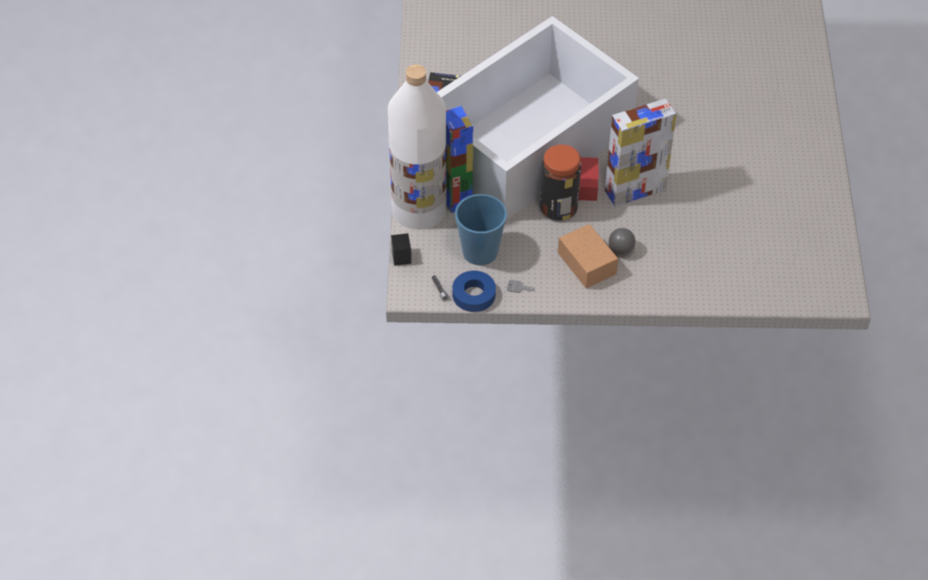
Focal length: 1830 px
Tell me how far it is between the cup at (481, 228) and the bolt at (440, 288).
Answer: 0.13 m
How much distance separates the camera from the bolt at (440, 288)?
Answer: 2.85 m
Depth estimate for the cup at (481, 228), please.
Answer: 2.91 m
In this picture, how far from the camera is the block at (589, 179)?
Answer: 2.97 m
Looking at this photo, what's the depth of the box at (639, 151)?
Answer: 2.89 m
